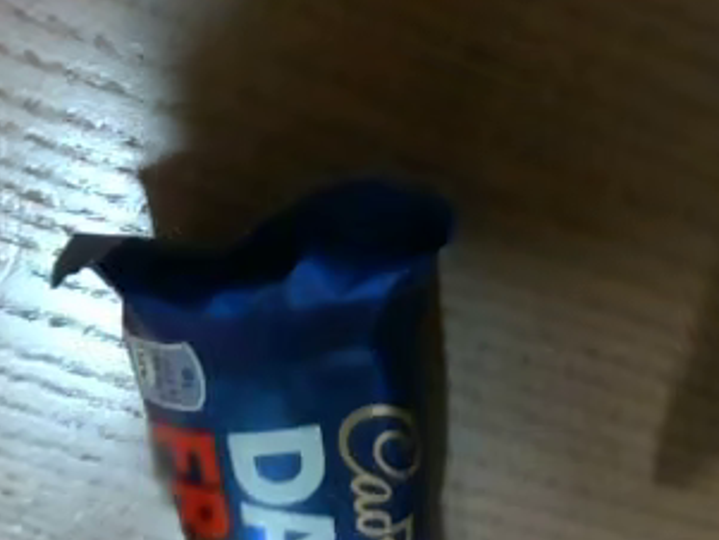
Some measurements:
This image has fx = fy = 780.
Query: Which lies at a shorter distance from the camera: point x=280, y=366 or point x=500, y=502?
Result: Point x=280, y=366
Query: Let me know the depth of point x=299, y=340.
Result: Approx. 71 mm
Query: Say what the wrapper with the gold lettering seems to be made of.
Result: It seems to be made of thin, shiny plastic film or foil.
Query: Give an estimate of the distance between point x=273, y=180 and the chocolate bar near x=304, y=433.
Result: Approx. 29 mm
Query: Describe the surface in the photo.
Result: It is a pale, wood-like surface with visible grain, brightly lit at the left and shadowed elsewhere.
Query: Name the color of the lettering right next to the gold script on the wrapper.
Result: white or pale blue
